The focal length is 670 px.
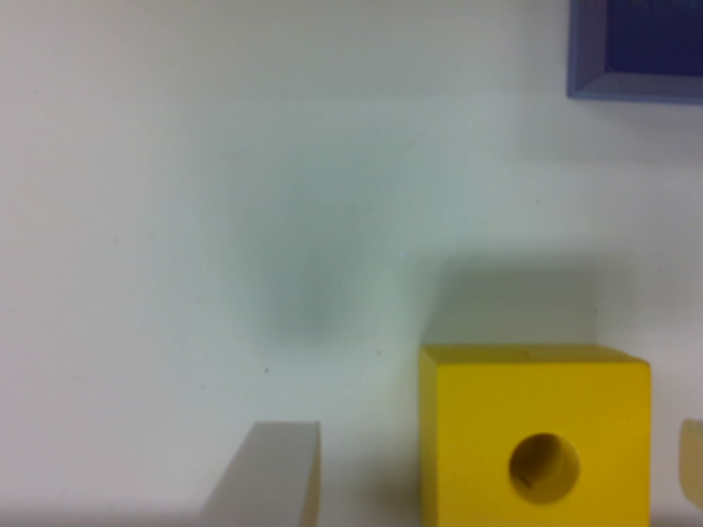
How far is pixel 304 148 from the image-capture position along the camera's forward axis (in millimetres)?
184

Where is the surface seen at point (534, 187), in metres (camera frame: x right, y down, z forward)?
(0.050, -0.021, 0.187)

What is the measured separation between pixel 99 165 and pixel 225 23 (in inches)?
2.01

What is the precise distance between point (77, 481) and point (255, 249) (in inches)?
3.11

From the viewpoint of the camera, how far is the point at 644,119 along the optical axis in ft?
0.615

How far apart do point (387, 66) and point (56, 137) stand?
0.091m

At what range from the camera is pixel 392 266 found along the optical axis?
18.6cm

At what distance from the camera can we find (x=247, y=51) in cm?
18.3

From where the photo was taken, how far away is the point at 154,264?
18.3cm

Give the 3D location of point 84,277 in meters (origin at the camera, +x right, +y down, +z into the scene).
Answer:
(-0.072, 0.004, 0.182)

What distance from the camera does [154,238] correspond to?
0.183m

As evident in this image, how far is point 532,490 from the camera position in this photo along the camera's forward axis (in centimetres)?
16.5

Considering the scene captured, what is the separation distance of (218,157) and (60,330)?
6.3cm

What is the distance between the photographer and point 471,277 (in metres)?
0.187

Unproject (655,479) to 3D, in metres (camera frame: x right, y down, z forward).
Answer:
(0.085, 0.061, 0.190)

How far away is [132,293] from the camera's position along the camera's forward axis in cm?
18.3

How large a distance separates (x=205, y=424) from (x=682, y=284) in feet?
0.451
